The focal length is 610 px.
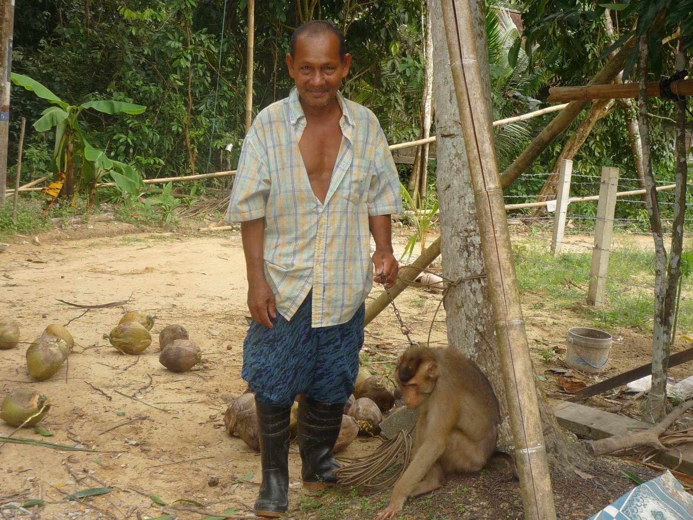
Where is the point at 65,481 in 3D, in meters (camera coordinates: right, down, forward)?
(-1.26, 0.99, 2.72)

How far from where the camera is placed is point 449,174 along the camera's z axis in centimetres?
268

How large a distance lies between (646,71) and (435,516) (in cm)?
231

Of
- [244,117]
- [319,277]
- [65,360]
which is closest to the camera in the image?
[319,277]

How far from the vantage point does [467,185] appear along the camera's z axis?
8.63 ft

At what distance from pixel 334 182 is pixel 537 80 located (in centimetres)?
1244

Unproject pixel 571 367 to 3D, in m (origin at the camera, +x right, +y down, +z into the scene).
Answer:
(1.67, 0.80, 4.50)

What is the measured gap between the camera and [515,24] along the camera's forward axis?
1596 cm

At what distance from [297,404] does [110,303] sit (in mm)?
2805

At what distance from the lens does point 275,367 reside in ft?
8.19

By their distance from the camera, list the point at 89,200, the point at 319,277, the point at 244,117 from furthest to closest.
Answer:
the point at 244,117
the point at 89,200
the point at 319,277

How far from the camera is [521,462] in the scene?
1799 mm

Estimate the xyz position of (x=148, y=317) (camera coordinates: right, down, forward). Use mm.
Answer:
(-1483, 430, 4555)

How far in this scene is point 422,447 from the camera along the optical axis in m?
2.41

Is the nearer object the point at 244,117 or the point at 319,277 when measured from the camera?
the point at 319,277

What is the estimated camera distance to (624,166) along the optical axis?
13914 mm

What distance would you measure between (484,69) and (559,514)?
5.89ft

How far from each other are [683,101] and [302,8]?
893cm

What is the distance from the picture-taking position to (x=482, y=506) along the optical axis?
2260 mm

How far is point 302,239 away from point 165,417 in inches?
65.7

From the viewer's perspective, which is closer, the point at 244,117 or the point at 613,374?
the point at 613,374

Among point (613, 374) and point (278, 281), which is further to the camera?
point (613, 374)

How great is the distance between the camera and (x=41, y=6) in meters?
12.5
